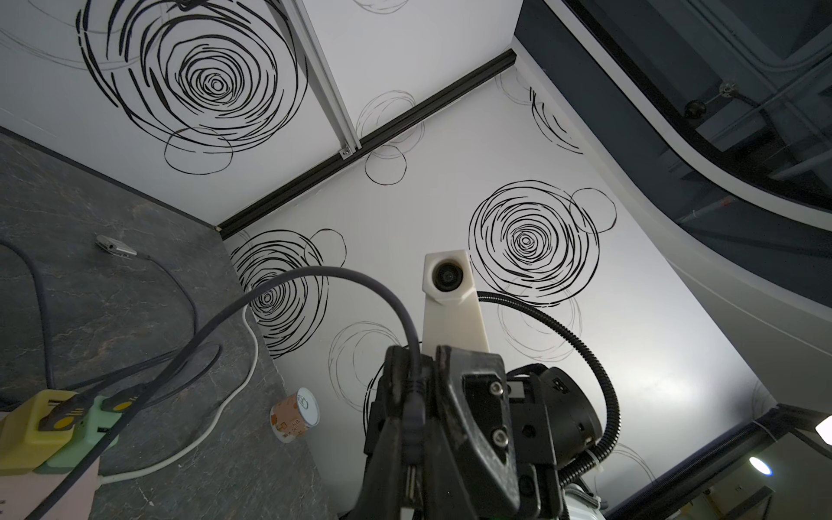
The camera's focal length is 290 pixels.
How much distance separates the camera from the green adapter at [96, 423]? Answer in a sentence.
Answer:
The estimated depth of the green adapter at [96, 423] from the camera is 0.239m.
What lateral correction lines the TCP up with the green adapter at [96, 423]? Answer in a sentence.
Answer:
Laterally, the green adapter at [96, 423] lies away from the gripper tips by 0.261m to the left.
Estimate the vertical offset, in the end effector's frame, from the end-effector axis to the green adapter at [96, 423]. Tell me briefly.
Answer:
Shift 0.131m down.
